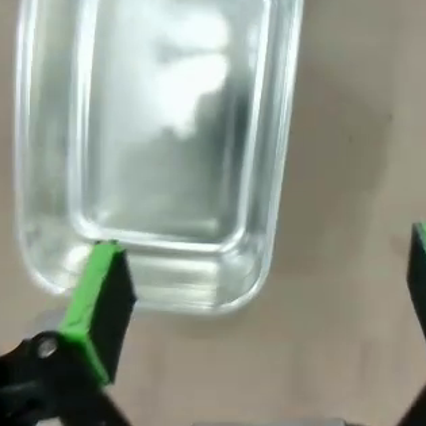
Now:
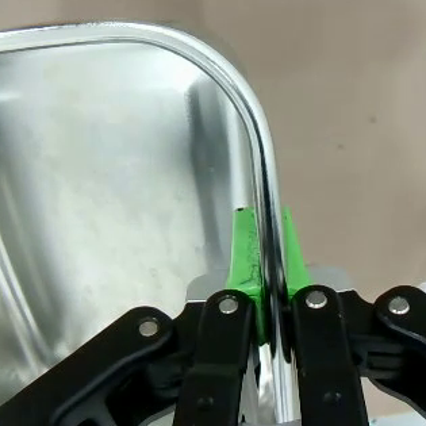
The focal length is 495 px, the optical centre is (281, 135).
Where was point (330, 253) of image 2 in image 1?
[315, 264]
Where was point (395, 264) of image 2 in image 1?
[382, 290]
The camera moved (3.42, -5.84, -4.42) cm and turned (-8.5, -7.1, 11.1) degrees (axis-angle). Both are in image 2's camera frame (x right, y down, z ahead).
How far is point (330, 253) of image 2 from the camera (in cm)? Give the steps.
Same point in image 1: (315, 264)
Lens distortion: small
Corrected for the turn = (315, 264) rotated by (8.5, 7.1, -11.1) degrees = (393, 175)
Parallax in y = 175 − 253 = -78 px
Pixels from centre = 175 − 135 = 40 px
Depth = (focal length × move down − pixels from centre × move ahead) ÷ parallax = (495 × (-5.84) − 40 × (-4.42)) ÷ (-78) = (-2890.8 − (-176.8)) ÷ (-78) = -2714 ÷ (-78) = 34.8 cm
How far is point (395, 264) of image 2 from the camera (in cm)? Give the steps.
Same point in image 1: (382, 290)
Lens distortion: too large to triangulate
Depth ≈ 35.5 cm
